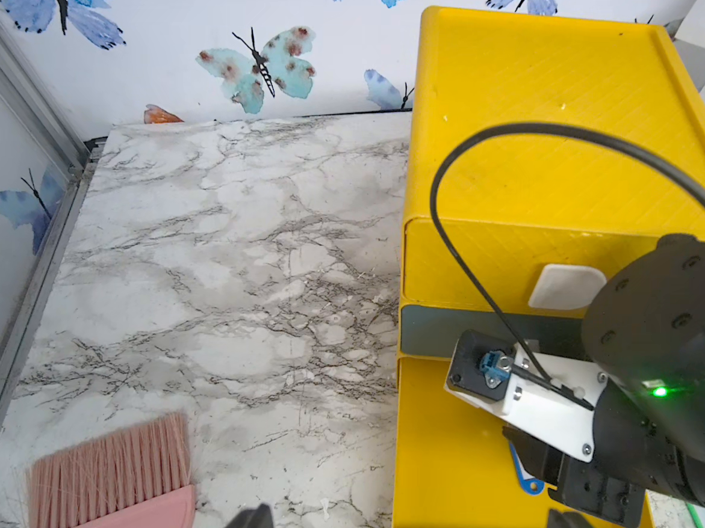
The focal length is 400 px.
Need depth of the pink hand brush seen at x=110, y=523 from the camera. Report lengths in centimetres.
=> Approximately 32.9 cm.
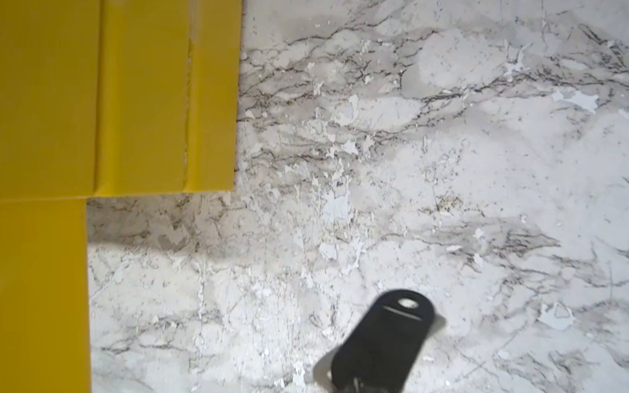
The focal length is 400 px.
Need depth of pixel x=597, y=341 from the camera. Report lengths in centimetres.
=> Approximately 28.7 cm.
